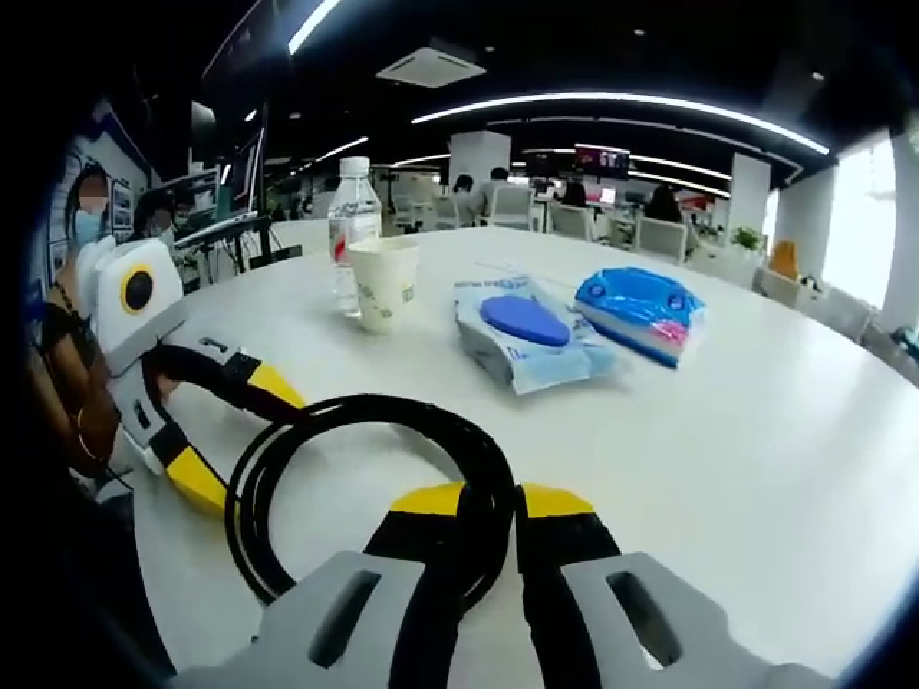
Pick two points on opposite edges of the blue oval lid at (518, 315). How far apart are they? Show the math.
Real span ≈ 8.5 cm
Edges: (482, 306), (569, 329)
Apparent span = √((569 - 482)² + (329 - 306)²) = 90 px
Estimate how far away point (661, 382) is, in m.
0.24
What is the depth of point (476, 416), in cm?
19.8
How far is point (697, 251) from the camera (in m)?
2.21
